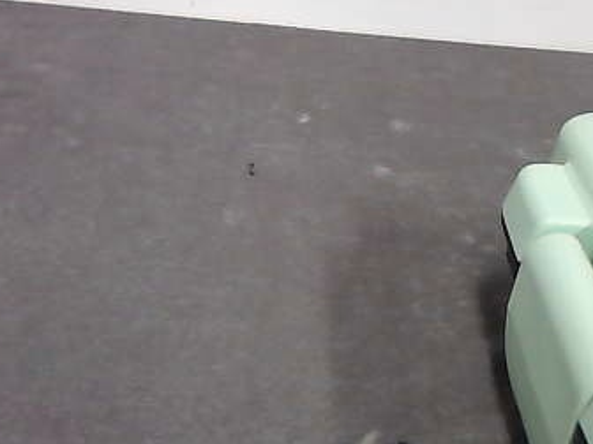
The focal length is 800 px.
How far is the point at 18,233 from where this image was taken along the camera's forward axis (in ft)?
1.288

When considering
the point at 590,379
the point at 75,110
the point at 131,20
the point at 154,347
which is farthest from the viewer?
the point at 131,20

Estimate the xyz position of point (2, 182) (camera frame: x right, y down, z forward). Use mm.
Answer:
(-150, -20, 436)

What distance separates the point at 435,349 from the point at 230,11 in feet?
1.485

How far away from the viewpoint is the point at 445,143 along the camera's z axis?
1.695ft

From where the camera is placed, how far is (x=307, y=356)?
1.059 ft

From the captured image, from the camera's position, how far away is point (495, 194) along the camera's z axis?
457mm

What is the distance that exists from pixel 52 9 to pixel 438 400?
0.533m

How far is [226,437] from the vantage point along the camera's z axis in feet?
0.923

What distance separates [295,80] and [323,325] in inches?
11.75

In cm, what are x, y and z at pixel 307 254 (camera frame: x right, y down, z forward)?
(0.6, 1.6, 39.0)

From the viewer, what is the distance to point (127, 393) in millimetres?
300

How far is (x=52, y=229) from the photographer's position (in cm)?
39.7

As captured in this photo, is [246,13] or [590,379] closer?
[590,379]

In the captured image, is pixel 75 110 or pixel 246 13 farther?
pixel 246 13

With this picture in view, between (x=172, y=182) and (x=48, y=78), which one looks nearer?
(x=172, y=182)

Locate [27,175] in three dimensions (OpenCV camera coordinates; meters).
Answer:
(-0.140, -0.024, 0.443)

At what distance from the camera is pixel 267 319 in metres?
0.343

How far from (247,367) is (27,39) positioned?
1.356 ft

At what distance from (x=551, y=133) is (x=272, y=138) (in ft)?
0.635

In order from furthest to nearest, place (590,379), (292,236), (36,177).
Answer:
(36,177)
(292,236)
(590,379)

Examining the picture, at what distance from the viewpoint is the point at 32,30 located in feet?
2.140

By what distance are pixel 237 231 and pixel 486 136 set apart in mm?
209
